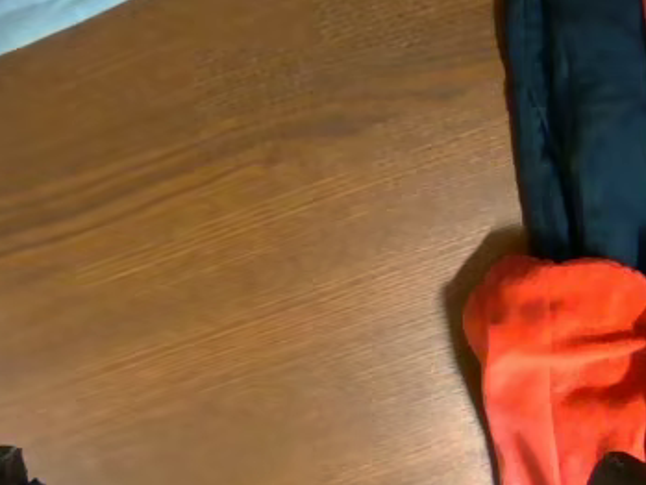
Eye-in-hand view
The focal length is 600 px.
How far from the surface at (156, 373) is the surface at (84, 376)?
3.8 cm
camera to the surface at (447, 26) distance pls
29.9 cm
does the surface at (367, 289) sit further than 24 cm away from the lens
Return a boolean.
true
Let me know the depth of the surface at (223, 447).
32.4 cm
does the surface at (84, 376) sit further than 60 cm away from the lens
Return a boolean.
false
